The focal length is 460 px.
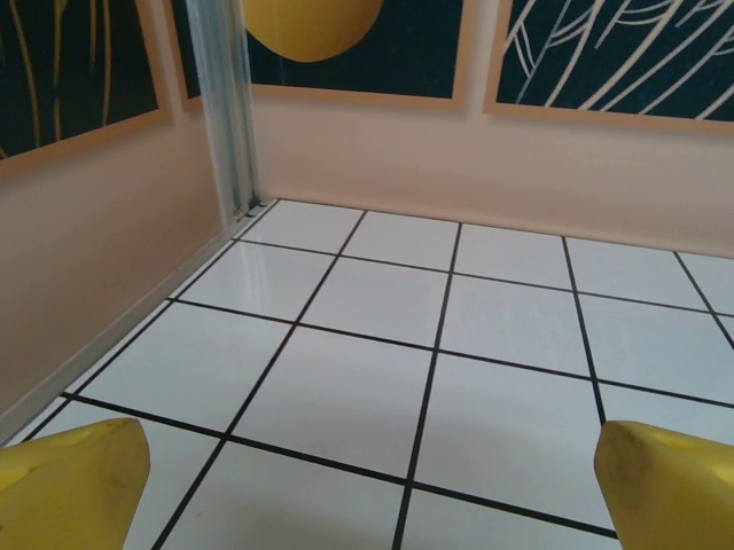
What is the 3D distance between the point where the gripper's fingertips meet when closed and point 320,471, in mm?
147

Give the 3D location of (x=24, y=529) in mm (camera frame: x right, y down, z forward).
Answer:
(-47, 35, 63)

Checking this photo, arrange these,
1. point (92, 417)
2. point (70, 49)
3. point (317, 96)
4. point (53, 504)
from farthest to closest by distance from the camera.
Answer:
point (317, 96), point (70, 49), point (92, 417), point (53, 504)

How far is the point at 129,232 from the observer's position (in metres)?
0.39

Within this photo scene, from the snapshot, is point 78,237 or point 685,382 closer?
point 685,382

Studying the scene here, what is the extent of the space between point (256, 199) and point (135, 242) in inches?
7.22

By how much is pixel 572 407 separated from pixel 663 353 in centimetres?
9.4

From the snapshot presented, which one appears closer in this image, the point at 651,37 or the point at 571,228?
the point at 651,37

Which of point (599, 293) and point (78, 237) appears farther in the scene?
point (599, 293)

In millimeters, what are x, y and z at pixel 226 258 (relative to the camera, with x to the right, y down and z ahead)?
(-121, -17, 397)

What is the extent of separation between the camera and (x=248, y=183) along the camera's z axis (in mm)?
538

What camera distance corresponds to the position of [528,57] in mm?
409

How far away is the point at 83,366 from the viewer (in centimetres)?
28.4

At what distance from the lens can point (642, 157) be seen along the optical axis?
0.42 metres

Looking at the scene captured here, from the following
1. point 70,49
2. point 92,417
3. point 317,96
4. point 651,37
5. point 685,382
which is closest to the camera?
point 92,417

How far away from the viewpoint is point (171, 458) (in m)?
0.23

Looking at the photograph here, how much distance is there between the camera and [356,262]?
1.292ft

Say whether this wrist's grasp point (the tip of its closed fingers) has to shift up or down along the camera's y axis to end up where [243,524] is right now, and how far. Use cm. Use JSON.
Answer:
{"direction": "down", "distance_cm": 7.6}

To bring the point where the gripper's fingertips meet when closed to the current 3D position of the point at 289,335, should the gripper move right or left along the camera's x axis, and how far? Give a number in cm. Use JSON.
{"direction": "left", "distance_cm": 5.3}

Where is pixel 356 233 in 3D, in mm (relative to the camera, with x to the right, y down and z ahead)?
(-8, -43, 442)

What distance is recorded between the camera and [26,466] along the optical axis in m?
0.07

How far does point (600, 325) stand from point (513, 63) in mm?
250

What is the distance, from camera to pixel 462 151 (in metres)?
0.47

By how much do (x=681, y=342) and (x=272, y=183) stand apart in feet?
1.43

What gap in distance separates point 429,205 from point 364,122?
115mm

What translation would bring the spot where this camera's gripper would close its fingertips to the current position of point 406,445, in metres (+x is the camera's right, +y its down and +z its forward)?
(0.021, 0.054, 0.145)

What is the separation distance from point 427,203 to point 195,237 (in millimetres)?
252
